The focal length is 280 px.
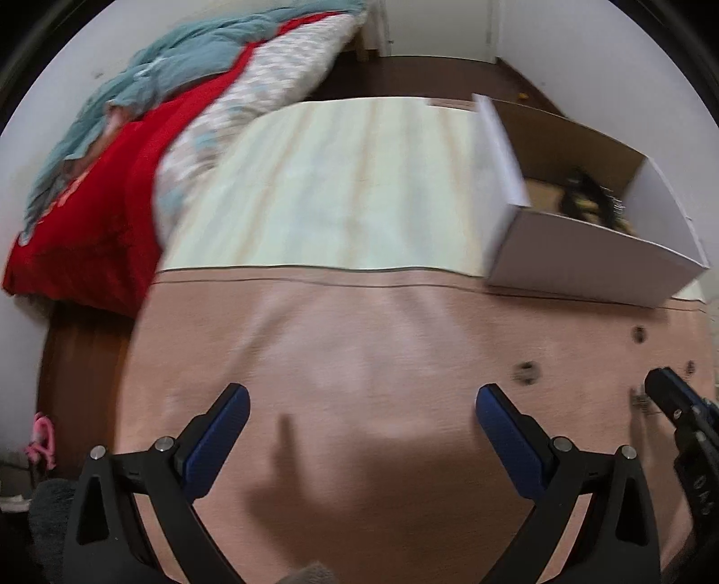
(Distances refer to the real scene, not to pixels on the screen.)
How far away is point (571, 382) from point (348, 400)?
0.138 metres

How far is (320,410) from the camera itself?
14.2 cm

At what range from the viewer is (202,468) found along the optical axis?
63mm

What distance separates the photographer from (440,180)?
0.201m

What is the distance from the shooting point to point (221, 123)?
268mm

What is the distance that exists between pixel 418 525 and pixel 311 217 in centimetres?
21.5

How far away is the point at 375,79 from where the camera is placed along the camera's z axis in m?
1.216

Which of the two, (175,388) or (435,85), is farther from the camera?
(435,85)

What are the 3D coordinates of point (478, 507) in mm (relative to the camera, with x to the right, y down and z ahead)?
(63, 109, 109)

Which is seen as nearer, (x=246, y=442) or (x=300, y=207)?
(x=246, y=442)

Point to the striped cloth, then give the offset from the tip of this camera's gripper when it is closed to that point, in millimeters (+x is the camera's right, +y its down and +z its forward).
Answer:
(341, 180), offset (-16, -138, 81)

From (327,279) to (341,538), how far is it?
0.158 meters

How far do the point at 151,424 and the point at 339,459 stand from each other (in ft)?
0.462

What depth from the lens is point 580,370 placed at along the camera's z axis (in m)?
0.130

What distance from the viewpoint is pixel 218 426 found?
0.257ft

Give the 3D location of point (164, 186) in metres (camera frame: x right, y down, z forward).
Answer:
(-0.217, -0.131, 0.225)

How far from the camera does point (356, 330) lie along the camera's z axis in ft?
0.520

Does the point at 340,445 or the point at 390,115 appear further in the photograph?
the point at 390,115
